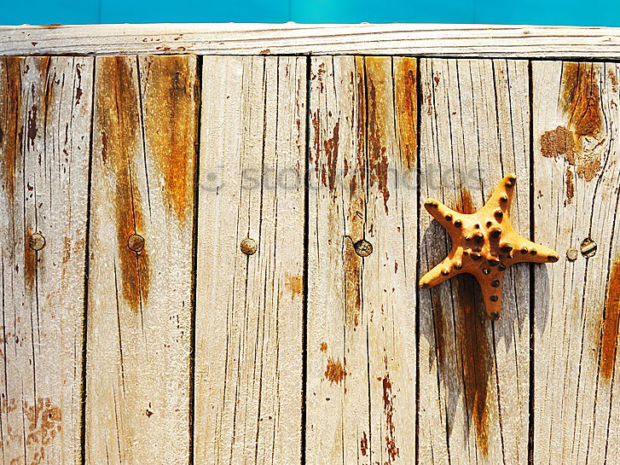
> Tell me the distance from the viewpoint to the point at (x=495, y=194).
52.3 cm
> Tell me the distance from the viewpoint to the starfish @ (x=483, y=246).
49.9 cm
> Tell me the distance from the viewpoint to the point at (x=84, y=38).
55.0 cm
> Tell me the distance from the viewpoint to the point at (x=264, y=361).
53.6 cm
